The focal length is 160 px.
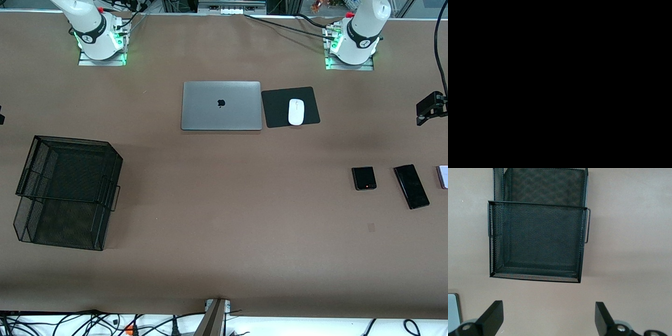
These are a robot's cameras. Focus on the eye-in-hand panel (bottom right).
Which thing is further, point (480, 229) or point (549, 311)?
point (549, 311)

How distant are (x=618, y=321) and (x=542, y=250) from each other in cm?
40.7

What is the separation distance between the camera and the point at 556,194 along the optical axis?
52.1 centimetres

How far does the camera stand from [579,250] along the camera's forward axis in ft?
1.445

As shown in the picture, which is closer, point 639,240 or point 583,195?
point 583,195

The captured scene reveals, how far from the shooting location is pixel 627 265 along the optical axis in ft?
1.873

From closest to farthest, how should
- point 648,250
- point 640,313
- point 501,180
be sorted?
point 501,180, point 648,250, point 640,313

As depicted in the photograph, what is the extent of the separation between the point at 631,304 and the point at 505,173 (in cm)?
64.0

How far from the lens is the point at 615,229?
546mm

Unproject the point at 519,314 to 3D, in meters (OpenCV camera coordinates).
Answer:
(-0.158, 0.244, 0.613)

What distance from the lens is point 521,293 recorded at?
23.45 inches

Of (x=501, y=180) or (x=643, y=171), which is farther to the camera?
(x=643, y=171)

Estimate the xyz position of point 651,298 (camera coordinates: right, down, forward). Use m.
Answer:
(0.349, 0.178, 0.596)

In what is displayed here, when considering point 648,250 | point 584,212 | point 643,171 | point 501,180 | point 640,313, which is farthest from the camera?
point 640,313

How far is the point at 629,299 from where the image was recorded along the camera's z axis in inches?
23.52

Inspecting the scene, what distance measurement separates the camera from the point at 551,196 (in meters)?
0.523

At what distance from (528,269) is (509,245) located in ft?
0.344

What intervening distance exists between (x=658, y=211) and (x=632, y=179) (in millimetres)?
144

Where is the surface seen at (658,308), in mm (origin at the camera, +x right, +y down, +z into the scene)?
(382, 220, 604)

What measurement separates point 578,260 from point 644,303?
1.163ft

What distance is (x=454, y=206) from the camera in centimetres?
53.3

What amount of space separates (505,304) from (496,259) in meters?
0.239

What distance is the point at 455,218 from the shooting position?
54.0cm
